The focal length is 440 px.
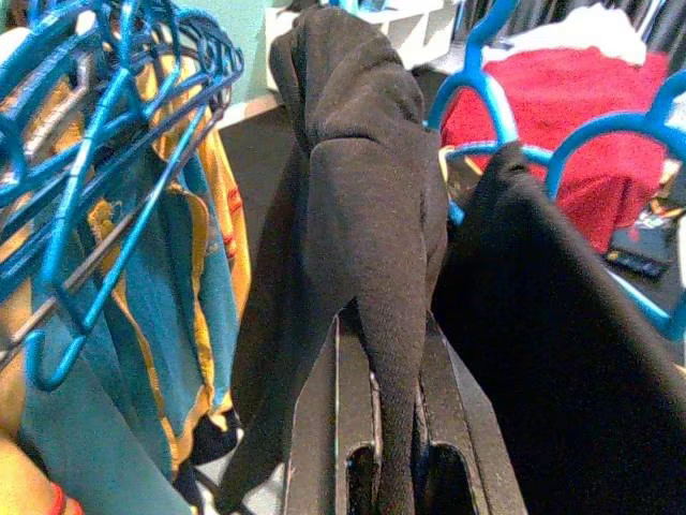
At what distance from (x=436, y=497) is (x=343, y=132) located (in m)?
0.085

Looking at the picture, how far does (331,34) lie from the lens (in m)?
0.149

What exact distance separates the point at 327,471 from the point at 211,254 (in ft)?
1.545

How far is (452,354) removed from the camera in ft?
0.254

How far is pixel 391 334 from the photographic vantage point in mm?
77

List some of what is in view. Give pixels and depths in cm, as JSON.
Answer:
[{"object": "black garment", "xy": [364, 247], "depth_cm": 8.8}]

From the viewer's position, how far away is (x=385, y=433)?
7.2 centimetres

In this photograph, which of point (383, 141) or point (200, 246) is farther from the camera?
point (200, 246)

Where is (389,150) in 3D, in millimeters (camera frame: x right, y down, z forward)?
(13, -26, 112)

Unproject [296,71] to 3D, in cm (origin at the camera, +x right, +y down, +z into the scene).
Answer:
(-1.9, -7.4, 17.6)

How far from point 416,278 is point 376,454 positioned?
1.35 inches

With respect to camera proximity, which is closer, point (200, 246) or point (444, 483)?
point (444, 483)

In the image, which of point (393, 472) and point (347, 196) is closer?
point (393, 472)

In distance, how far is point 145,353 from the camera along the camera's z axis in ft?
1.373

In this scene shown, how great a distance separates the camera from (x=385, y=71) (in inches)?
5.32

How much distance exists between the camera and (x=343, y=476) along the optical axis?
61 millimetres

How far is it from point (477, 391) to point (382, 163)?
5.9 cm

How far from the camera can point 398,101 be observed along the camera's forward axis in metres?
0.128
